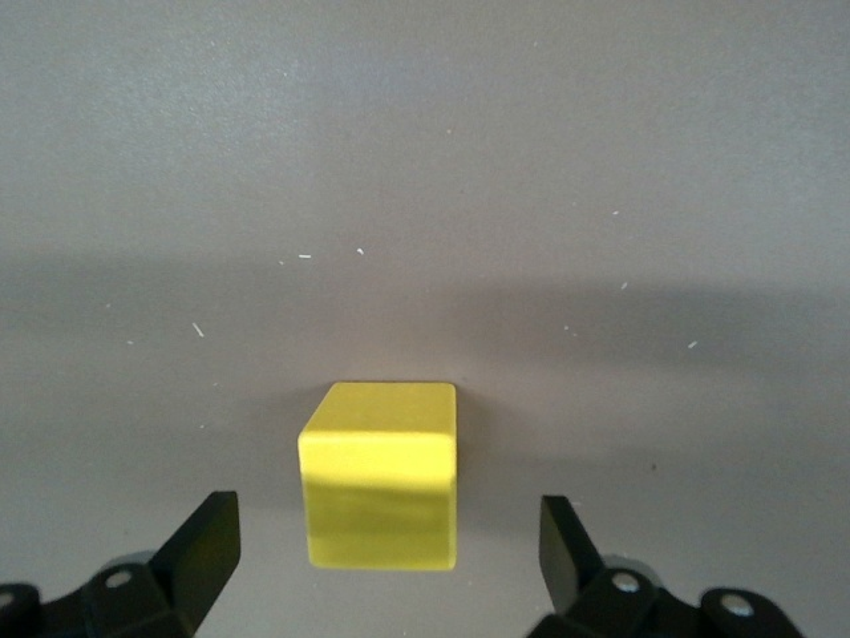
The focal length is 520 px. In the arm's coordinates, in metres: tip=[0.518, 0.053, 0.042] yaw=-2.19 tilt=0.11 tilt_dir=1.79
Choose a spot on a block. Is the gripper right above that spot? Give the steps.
Block: pixel (381, 472)
Where the gripper would land: (395, 503)
Offset right in the picture ≈ -0.004 m
Offset up in the picture ≈ 0.011 m
Picture right, in the arm's axes = (cos(yaw), sin(yaw)) = (cos(-2.19), sin(-2.19)) = (-0.580, -0.814)
Picture up, in the arm's axes = (-sin(yaw), cos(yaw)) = (0.814, -0.580)
Move = offset right × picture right + offset up × picture up = -0.004 × (-0.580, -0.814) + 0.011 × (0.814, -0.580) = (0.011, -0.003) m
New position = tip + move = (0.518, 0.053) + (0.011, -0.003) = (0.529, 0.050) m
Length of the move = √(0.011² + (-0.003)²) = 0.011 m
Lined up (within 0.02 m)? 0.011 < 0.02, so yes
